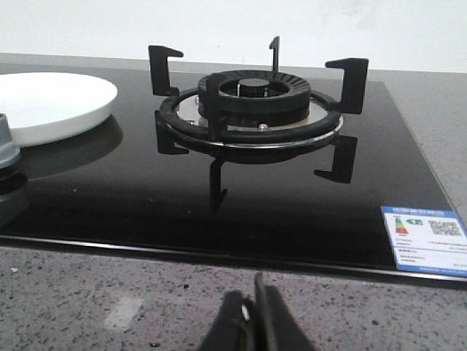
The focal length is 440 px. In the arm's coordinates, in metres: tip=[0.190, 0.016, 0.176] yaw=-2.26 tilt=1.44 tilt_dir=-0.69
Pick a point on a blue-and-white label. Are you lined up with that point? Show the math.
Blue-and-white label: at (430, 240)
Spot straight below the gripper: below the picture
Gap right in the picture ≈ 0.102 m
Gap up in the picture ≈ 0.126 m
Picture right, in the arm's axes = (cos(yaw), sin(yaw)) = (cos(-2.26), sin(-2.26)) = (-0.636, -0.772)
Picture up, in the arm's axes = (-sin(yaw), cos(yaw)) = (0.772, -0.636)
Move = gap right × picture right + gap up × picture up = 0.102 × (-0.636, -0.772) + 0.126 × (0.772, -0.636) = (0.032, -0.159) m
New position = tip + move = (0.190, 0.016) + (0.032, -0.159) = (0.222, -0.143) m
Length of the move = √(0.032² + (-0.159)²) = 0.162 m
Lined up (within 0.02 m)? 0.162 ≥ 0.02, so no
